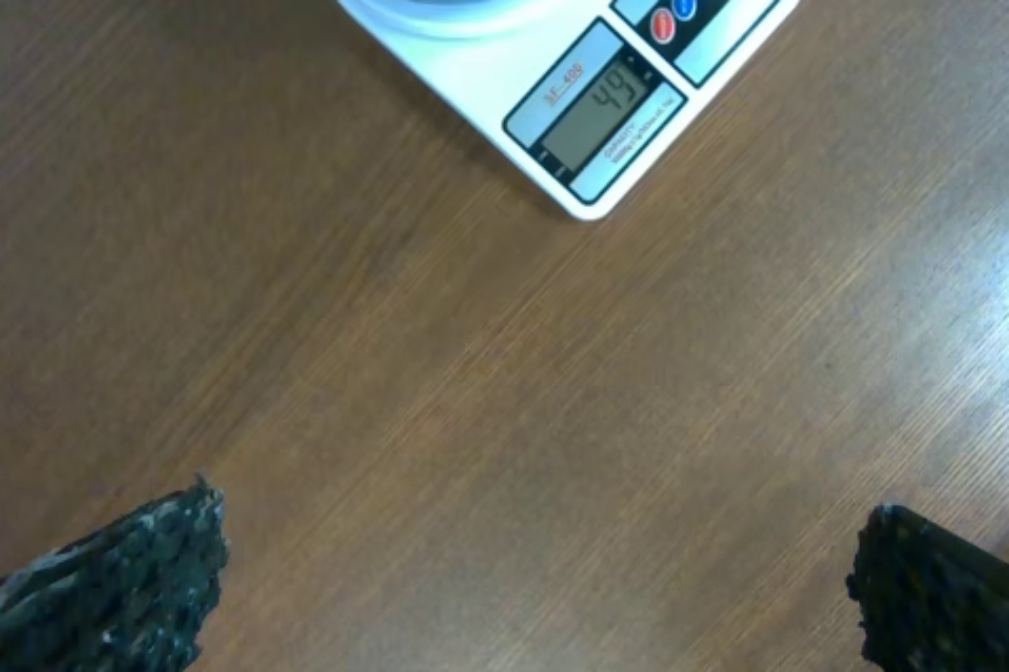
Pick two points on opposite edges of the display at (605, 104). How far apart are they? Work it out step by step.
True span ≈ 5.2 cm
Endpoints: (557, 157), (634, 73)
Span in pixels = √((634 - 557)² + (157 - 73)²) = 114 px
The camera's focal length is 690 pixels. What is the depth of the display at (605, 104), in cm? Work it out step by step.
Depth = focal length × true span / span in pixels = 690 × 5.2 / 114 = 31.5 cm
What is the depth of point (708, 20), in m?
0.312
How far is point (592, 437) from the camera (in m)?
0.319
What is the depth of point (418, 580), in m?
0.318
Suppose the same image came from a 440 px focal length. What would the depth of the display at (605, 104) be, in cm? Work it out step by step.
Depth = focal length × true span / span in pixels = 440 × 5.2 / 114 = 20.1 cm
